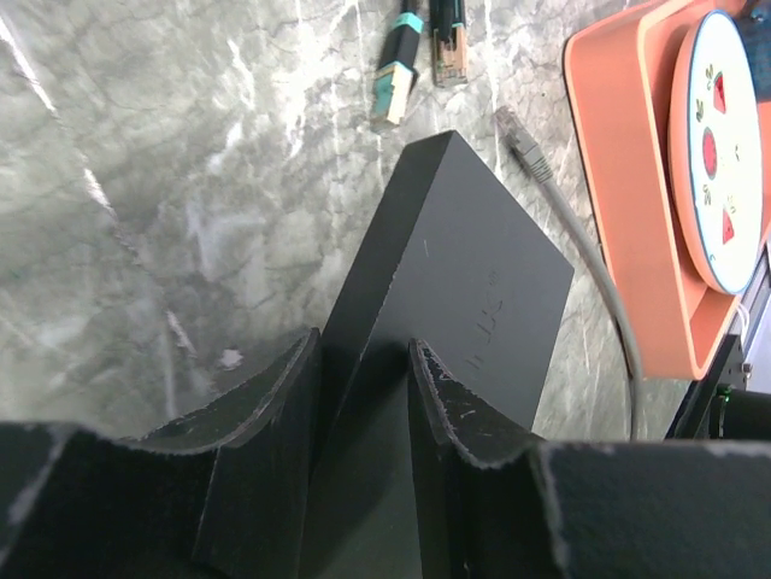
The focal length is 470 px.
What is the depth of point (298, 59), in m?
0.153
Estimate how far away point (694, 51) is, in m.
0.287
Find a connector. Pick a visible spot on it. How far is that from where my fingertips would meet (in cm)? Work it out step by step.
Where the fingertips would meet: pixel (365, 348), depth ≈ 14.9 cm
Connector: pixel (394, 77), depth ≈ 17.0 cm
Ahead = object depth - fingertip depth = 17.0 - 14.9 = 2.1 cm
Right of the fingertips ≈ 1.0 cm
Down from the fingertips ≈ -9.5 cm
Total distance = √(ahead² + right² + down²) = √(2.1² + 1.0² + (-9.5)²) = 9.8 cm
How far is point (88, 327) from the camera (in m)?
0.115
